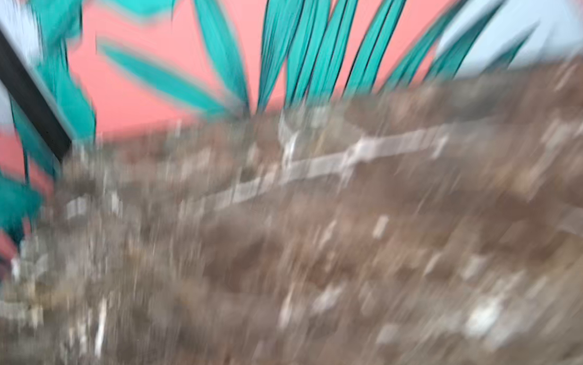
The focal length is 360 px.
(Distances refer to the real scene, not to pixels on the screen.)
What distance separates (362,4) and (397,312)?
0.286 m

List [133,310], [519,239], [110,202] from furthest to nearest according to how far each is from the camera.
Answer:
[110,202] > [519,239] > [133,310]

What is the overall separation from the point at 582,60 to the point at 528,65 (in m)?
0.037

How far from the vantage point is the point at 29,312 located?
0.896 ft

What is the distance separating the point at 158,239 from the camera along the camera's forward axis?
1.049ft

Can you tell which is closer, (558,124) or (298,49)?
(558,124)

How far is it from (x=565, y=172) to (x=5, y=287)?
49.3 cm

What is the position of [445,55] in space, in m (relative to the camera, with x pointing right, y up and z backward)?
(0.153, 0.124, -0.445)

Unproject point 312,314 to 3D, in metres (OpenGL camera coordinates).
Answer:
(0.013, -0.088, -0.261)

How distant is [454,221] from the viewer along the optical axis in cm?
30.8

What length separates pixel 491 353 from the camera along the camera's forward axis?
24.1cm

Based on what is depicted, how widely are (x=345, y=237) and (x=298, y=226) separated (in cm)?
3.9

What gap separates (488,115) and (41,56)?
48.2 cm

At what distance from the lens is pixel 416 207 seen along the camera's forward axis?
0.319m

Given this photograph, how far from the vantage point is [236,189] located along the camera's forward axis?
14.02 inches

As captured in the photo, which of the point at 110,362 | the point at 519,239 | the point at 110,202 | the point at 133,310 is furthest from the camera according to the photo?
the point at 110,202

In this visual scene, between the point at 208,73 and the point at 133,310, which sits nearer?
the point at 133,310

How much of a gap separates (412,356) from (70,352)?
0.817 ft

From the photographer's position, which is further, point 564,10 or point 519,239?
point 564,10

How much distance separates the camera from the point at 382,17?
41.2 centimetres

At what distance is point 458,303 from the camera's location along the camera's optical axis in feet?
0.860

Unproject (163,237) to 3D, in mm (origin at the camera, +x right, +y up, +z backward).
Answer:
(-123, -49, -321)

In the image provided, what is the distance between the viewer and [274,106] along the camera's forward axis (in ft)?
1.493
